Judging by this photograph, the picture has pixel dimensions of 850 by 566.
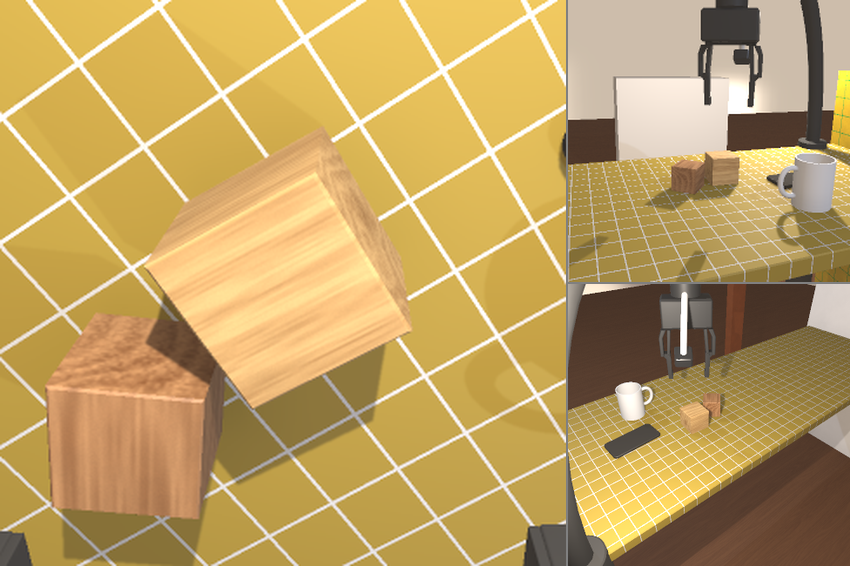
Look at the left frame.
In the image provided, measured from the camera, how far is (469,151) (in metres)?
0.257

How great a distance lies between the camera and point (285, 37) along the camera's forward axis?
0.246 m

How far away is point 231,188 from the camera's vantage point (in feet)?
0.821

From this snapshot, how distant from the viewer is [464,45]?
24.0 centimetres

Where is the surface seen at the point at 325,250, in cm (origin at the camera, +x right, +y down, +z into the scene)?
(1.3, -1.0, 21.4)

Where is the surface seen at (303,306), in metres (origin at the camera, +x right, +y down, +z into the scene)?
(0.007, 0.007, 0.223)

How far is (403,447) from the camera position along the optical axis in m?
0.318

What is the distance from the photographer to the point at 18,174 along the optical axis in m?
0.277

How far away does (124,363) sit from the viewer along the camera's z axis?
268mm

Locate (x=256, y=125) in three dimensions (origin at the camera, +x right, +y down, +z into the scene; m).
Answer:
(-0.009, -0.058, 0.260)

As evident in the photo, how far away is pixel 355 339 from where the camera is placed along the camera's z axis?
0.226m

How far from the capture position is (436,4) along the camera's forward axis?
0.235m
